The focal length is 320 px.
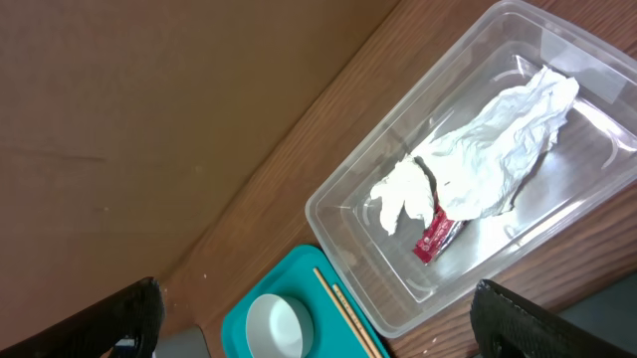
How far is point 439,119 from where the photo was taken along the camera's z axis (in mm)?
421

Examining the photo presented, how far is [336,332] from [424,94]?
14.22 inches

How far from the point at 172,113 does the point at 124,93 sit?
6.7 centimetres

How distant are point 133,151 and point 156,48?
161mm

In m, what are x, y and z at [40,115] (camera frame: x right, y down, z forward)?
(-0.299, -0.067, 0.347)

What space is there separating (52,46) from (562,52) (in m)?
0.48

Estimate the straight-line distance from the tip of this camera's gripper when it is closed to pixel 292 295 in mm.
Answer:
481

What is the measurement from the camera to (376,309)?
43.4cm

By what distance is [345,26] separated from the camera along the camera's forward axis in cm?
47.5

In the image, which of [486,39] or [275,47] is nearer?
[486,39]

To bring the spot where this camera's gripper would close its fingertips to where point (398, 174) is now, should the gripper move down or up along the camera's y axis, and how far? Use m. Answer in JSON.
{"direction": "up", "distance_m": 0.039}

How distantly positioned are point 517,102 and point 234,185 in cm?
48.6

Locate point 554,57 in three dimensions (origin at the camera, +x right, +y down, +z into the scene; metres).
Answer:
(0.239, -0.121, 0.320)

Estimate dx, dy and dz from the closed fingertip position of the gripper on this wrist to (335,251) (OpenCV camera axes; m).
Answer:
(0.025, 0.054, 0.297)

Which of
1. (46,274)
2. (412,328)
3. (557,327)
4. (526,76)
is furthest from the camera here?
(46,274)

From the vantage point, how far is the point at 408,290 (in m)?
0.43

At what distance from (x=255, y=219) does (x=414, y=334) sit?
34.1cm

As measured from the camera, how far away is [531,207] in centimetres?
35.5

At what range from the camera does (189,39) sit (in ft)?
1.22

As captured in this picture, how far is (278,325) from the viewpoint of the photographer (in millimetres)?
557

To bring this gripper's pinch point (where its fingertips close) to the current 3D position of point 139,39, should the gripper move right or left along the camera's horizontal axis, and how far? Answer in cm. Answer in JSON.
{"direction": "left", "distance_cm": 18.8}

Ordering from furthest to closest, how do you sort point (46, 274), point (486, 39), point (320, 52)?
point (46, 274) → point (320, 52) → point (486, 39)

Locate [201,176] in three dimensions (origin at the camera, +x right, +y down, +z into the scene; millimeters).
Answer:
(-201, -2, 568)

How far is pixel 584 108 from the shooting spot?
1.094 ft

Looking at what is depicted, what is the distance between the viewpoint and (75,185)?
43.9 centimetres

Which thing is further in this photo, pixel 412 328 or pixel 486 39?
pixel 412 328

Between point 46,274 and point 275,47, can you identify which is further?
point 46,274
